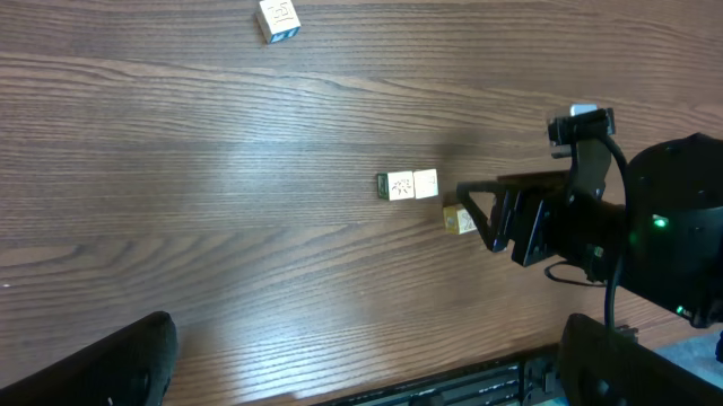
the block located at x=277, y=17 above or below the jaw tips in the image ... above
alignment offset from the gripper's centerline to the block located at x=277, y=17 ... 3.1 in left, 3.1 in up
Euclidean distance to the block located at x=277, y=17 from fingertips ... 12.8 in
